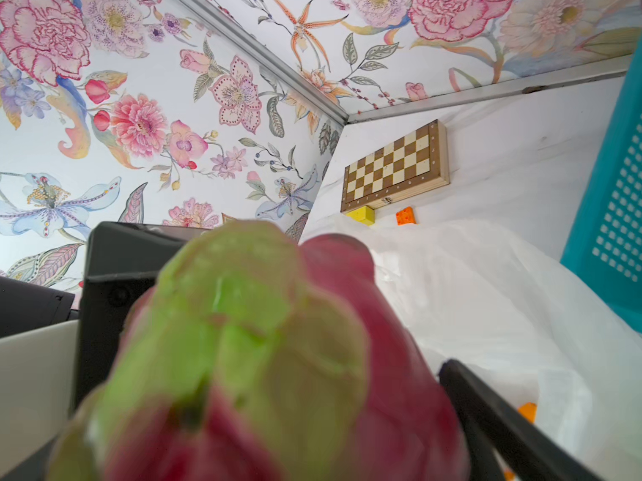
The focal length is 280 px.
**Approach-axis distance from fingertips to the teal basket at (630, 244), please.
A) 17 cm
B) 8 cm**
A) 17 cm

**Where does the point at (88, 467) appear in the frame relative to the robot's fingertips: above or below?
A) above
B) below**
B) below

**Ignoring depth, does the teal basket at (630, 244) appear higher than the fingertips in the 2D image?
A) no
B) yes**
B) yes

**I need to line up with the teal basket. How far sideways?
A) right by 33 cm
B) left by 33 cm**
A) right by 33 cm

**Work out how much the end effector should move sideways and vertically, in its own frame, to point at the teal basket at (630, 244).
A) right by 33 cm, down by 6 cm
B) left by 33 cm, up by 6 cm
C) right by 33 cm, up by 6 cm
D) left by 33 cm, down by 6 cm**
A) right by 33 cm, down by 6 cm

